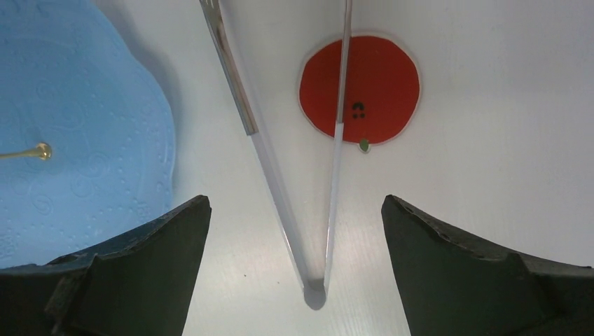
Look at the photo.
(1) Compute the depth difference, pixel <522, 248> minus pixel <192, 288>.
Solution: 10.3 cm
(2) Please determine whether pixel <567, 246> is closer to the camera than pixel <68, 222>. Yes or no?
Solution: yes
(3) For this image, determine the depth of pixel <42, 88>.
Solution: 24.7 cm
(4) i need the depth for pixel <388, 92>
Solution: 21.8 cm
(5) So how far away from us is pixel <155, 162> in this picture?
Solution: 24.3 cm
